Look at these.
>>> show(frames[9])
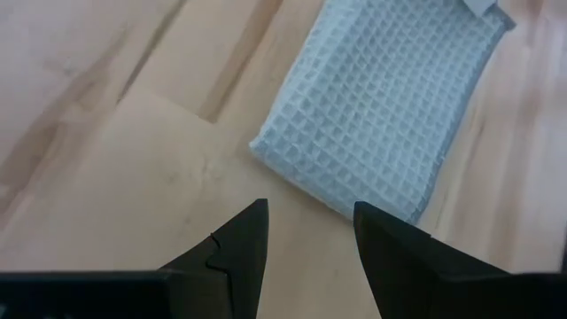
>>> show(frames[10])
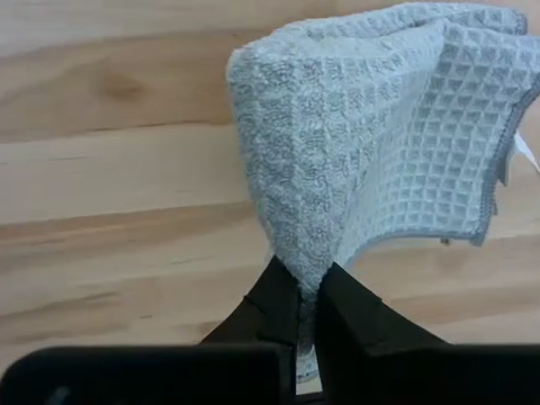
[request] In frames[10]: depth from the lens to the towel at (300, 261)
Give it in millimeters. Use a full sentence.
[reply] The photo places the towel at (300, 261) at a depth of 92 mm.
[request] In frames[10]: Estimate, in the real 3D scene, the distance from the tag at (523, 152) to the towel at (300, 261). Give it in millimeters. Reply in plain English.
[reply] Straight-line distance, the tag at (523, 152) to the towel at (300, 261): 188 mm.
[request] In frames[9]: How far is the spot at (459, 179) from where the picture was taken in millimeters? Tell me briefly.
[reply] The spot at (459, 179) is at a depth of 217 mm.
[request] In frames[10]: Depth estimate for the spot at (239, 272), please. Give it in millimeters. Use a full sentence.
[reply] The z-distance from the camera to the spot at (239, 272) is 229 mm.
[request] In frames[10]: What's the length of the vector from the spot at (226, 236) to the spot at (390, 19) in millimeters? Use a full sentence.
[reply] The Euclidean distance from the spot at (226, 236) to the spot at (390, 19) measures 138 mm.
